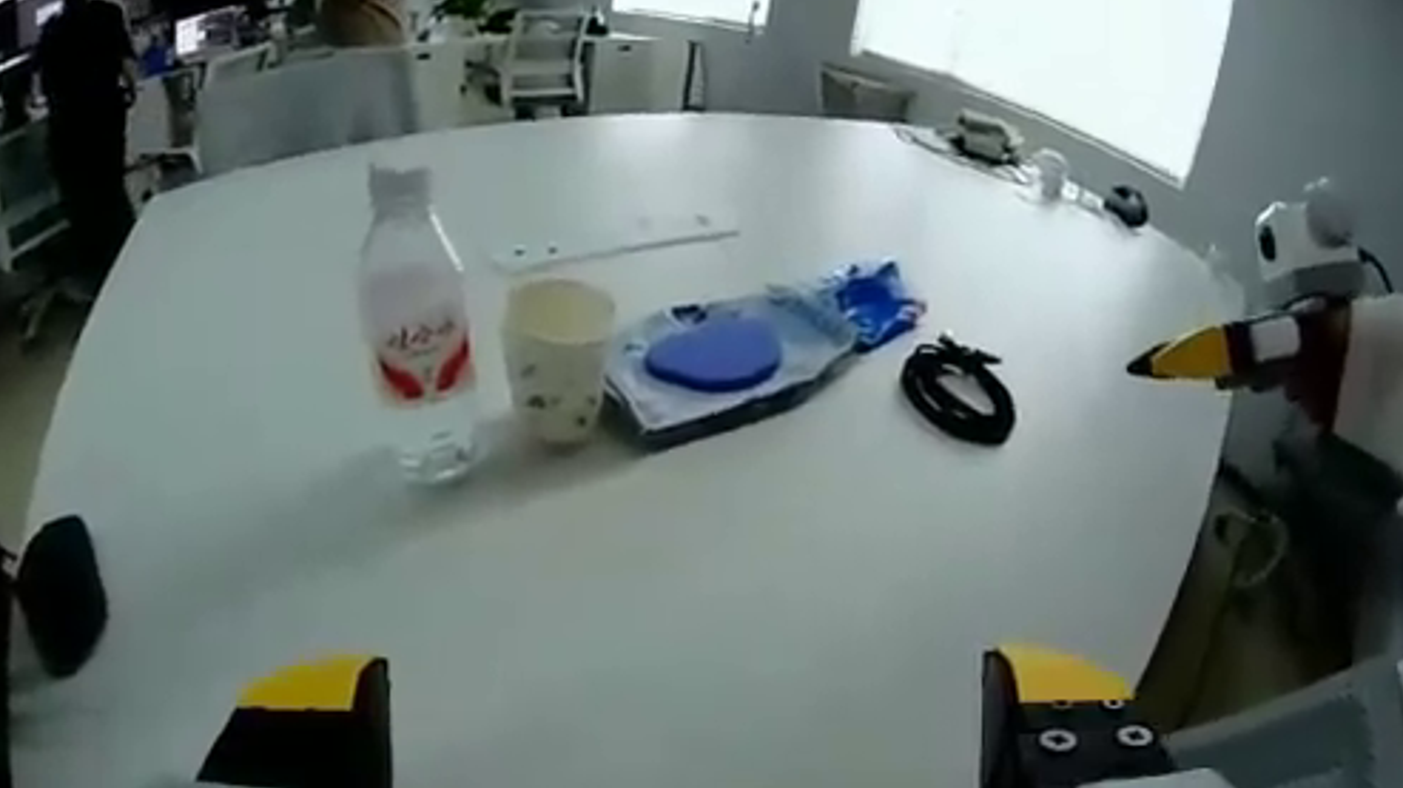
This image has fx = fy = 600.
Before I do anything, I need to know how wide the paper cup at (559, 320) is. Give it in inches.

About 2.2 inches.

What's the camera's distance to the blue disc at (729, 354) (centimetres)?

About 44.3 centimetres.

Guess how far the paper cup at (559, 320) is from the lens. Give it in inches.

13.6 inches.

